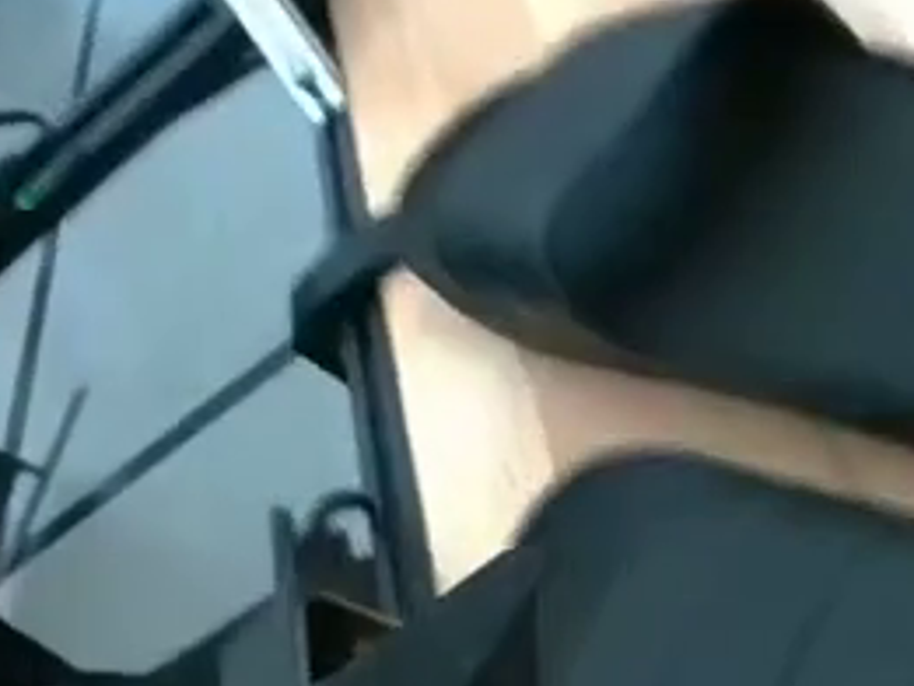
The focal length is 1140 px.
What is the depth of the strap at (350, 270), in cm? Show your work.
Actual size ≈ 5.4 cm
Edges: (301, 355), (378, 222)
Size in pixels = √((378 - 301)² + (355 - 222)²) = 154 px
Depth = focal length × actual size / size in pixels = 1140 × 5.4 / 154 = 40.0 cm
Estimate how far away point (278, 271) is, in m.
2.052
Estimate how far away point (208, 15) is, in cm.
56.7
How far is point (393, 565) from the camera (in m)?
0.313
